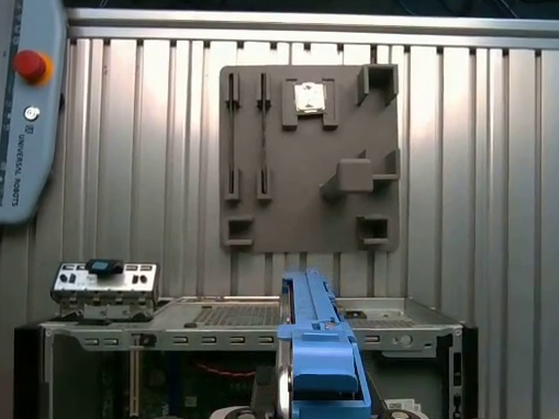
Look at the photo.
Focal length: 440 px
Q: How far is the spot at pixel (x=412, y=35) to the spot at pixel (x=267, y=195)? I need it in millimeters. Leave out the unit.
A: 263
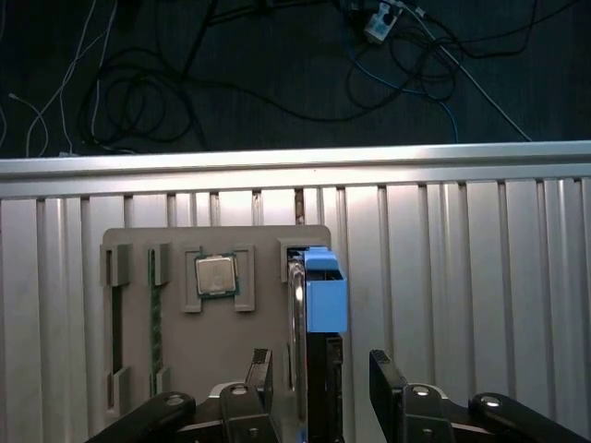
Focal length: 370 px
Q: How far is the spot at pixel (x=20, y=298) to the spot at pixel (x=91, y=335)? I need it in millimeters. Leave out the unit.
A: 72
